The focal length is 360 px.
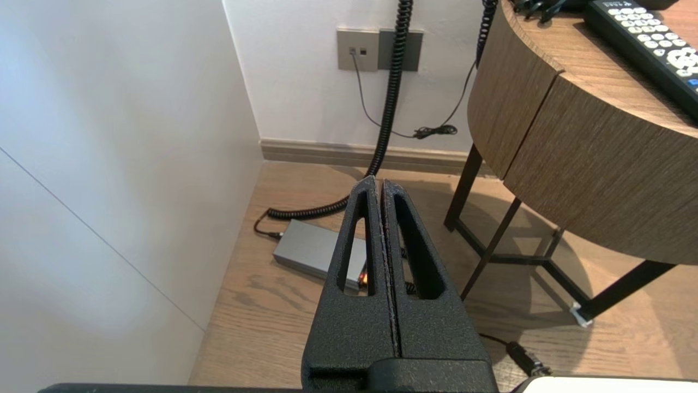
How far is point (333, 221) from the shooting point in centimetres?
99.4

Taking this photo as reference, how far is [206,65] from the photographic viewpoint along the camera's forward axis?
28.08 inches

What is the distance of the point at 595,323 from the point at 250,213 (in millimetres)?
907

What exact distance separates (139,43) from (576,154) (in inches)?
22.75

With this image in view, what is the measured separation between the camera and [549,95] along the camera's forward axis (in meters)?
0.332

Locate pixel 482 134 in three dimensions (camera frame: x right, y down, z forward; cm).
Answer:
(16.9, -8.5, 44.9)

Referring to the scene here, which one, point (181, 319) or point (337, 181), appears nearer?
point (181, 319)

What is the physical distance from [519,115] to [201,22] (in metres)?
0.609

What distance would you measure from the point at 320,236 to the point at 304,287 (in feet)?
0.440

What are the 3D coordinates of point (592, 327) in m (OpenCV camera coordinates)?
(0.551, 0.285, 0.794)

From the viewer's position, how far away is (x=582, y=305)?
784 millimetres

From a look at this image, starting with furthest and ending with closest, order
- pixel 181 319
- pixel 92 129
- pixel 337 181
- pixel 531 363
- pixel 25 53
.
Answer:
pixel 337 181 > pixel 181 319 > pixel 531 363 > pixel 92 129 > pixel 25 53

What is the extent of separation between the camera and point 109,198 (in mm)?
476

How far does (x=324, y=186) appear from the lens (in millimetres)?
1080

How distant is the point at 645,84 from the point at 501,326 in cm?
63.0

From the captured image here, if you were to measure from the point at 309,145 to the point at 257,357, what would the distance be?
2.000ft

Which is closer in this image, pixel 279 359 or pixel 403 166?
pixel 279 359

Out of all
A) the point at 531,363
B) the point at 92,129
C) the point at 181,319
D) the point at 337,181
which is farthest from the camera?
the point at 337,181

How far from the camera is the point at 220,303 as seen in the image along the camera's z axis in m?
0.853

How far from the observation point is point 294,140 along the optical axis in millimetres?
1085

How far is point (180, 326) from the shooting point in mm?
694

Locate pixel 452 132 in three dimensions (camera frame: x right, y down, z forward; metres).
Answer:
(0.291, -0.192, 0.999)

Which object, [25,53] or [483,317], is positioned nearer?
[25,53]
